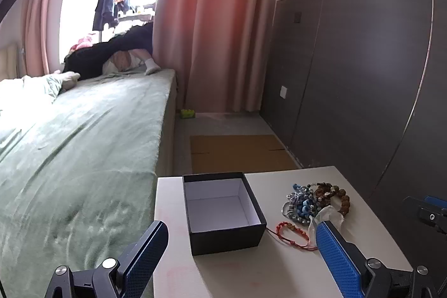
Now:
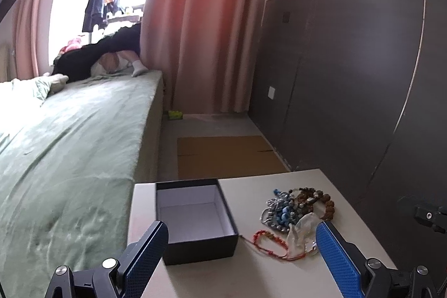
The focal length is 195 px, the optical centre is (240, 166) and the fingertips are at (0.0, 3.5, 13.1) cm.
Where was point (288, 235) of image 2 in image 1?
[309, 227]
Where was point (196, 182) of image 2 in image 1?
[222, 175]
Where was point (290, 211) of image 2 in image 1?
[310, 204]
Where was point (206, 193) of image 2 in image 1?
[231, 186]
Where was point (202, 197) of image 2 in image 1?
[227, 190]
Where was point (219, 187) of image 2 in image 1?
[244, 180]
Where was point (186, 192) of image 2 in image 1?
[212, 185]
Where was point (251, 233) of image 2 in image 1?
[274, 224]
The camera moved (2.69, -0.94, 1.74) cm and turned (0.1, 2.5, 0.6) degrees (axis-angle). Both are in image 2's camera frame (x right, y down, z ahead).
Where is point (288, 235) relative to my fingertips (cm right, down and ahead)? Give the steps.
In image 1: (309, 227)
Lens distortion: too large to triangulate
Depth by eye ≈ 30.2 cm
Right of the camera ≈ 7.9 cm
Down from the camera ≈ 11.5 cm
Offset = (right, down, depth) − fingertips = (7.9, 11.5, 30.2) − (0.0, 3.5, 13.1) = (7.9, 8.0, 17.1) cm
Between the fingers? no
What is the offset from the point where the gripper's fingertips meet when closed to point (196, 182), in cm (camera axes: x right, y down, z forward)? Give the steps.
In image 1: (222, 175)
Lens distortion: too large to triangulate
Depth by eye ≈ 30.8 cm
Right of the camera ≈ -7.2 cm
Down from the camera ≈ 2.6 cm
Offset = (right, down, depth) − fingertips = (-7.2, 2.6, 30.8) − (0.0, 3.5, 13.1) = (-7.2, -0.9, 17.7) cm
Between the fingers? no
